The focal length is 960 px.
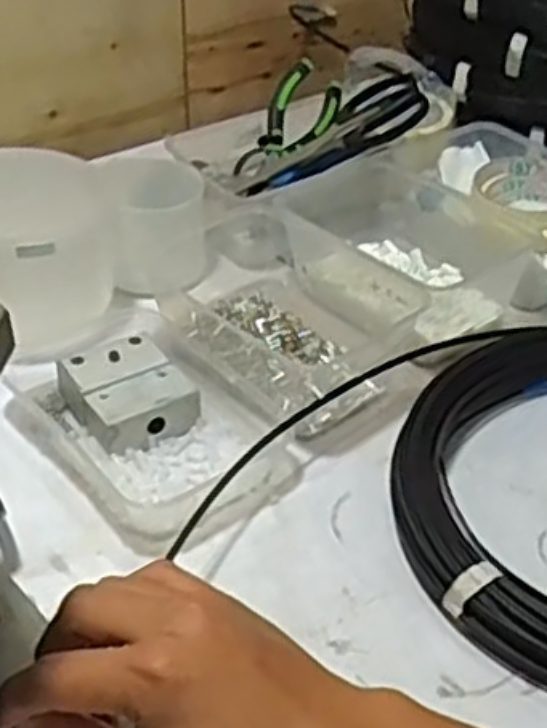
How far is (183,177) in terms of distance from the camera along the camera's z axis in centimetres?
72.5

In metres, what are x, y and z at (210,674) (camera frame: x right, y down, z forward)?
(-0.022, 0.112, 0.341)

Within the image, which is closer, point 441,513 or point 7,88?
point 441,513

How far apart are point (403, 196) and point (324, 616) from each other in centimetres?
40.6

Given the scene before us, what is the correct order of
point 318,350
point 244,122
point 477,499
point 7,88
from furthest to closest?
point 7,88 → point 244,122 → point 318,350 → point 477,499

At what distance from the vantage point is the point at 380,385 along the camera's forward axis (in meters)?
0.638

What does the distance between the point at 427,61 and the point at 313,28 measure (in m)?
0.327

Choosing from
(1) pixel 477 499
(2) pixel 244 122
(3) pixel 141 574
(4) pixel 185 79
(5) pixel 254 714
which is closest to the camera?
(5) pixel 254 714

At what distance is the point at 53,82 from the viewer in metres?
0.975

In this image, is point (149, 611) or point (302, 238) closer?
point (149, 611)

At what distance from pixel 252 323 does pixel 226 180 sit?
174 mm

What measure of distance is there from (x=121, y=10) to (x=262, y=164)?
0.993 feet

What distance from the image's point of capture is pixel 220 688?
0.339m

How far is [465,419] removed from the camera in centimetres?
59.9

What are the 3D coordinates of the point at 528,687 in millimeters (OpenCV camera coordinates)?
(124, 158, 452)

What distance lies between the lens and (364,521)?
54.5 cm

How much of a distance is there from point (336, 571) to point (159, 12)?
2.315ft

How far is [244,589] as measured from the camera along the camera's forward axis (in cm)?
50.6

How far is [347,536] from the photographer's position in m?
0.536

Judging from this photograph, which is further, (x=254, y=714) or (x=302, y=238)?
(x=302, y=238)

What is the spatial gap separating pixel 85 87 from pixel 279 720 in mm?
801

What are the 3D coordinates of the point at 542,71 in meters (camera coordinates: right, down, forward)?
(0.236, -0.255, 0.838)

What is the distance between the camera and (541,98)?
853 millimetres
